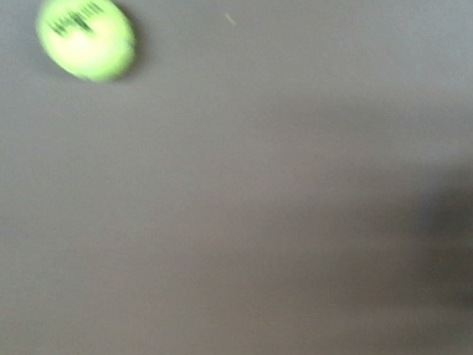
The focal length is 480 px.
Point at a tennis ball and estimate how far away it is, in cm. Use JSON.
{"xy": [85, 32], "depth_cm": 37.4}
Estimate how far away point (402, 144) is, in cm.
51.5
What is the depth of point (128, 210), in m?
0.491
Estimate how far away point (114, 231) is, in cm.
49.7
